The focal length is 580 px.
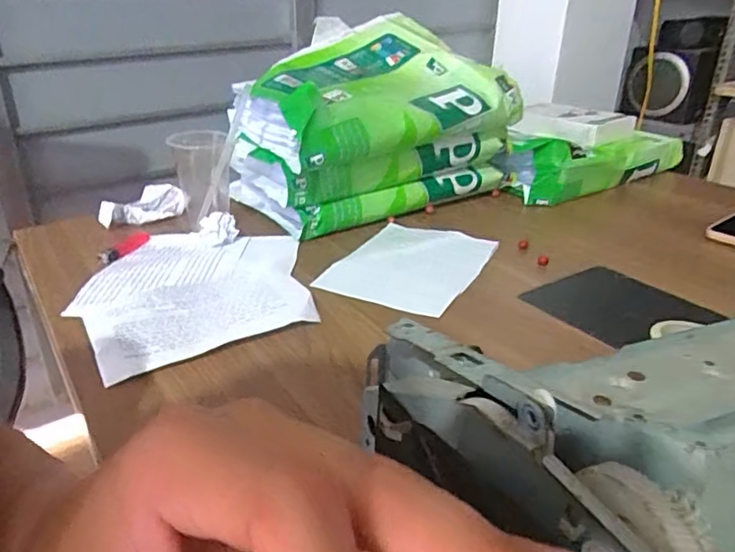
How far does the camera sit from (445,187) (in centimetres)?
82.2

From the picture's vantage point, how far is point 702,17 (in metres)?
1.88

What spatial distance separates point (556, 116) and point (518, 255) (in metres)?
0.43

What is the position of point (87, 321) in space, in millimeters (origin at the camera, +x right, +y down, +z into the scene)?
(-272, 43, 544)

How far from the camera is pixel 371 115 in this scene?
2.266 ft

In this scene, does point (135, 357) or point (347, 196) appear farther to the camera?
point (347, 196)

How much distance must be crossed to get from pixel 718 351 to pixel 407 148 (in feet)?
1.44

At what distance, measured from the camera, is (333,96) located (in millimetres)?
681

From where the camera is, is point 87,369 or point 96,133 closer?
point 87,369

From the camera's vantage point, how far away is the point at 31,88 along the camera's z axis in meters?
1.15

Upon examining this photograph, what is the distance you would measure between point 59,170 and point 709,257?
116.5 cm

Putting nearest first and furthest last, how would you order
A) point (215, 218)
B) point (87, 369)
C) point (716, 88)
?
point (87, 369) → point (215, 218) → point (716, 88)

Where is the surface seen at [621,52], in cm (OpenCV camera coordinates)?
(90.9, -80.8, 217.7)

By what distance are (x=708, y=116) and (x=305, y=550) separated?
2.03m

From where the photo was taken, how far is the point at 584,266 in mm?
678

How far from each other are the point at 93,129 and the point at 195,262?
2.408ft

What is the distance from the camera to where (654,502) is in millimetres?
130

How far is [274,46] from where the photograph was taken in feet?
4.54

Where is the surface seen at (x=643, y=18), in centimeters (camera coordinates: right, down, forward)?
(91.0, -85.9, 201.4)

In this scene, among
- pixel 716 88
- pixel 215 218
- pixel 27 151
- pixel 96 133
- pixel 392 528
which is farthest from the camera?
pixel 716 88

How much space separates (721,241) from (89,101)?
118.5 centimetres

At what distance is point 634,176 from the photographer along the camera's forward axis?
96.3 centimetres

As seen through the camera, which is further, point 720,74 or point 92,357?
point 720,74
